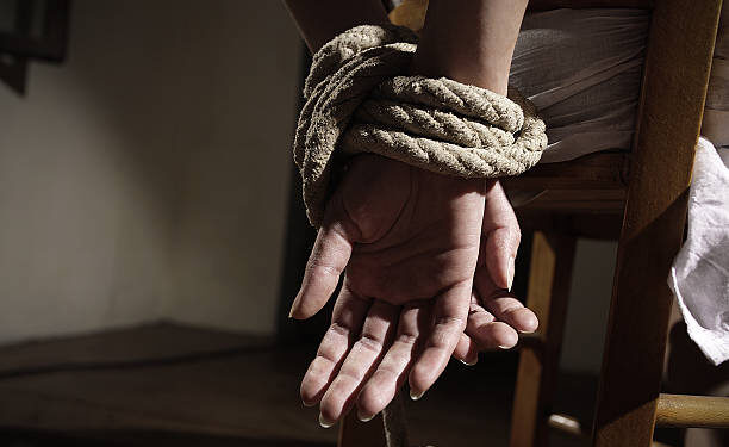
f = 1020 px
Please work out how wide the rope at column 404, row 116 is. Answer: ~145 mm
